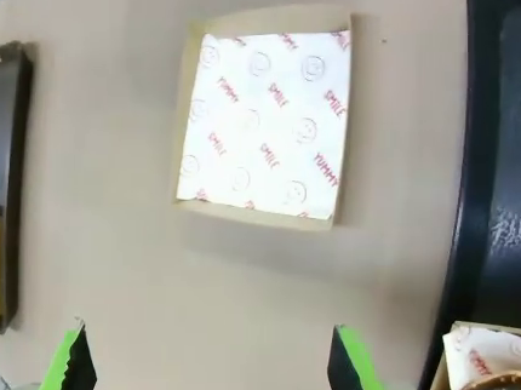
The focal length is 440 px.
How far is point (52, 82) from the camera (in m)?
0.484
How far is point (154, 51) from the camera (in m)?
0.379
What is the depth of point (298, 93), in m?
0.295
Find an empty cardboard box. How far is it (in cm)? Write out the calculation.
Position in the image: (263, 118)
Endpoints: (254, 223), (272, 7)
Size in pixels = √((272 − 254)² + (223 − 7)²) = 217 px
True size ≈ 15.9 cm
Distance = focal length × true size ÷ size in pixels = 440 × 15.9 ÷ 217 = 32.2 cm
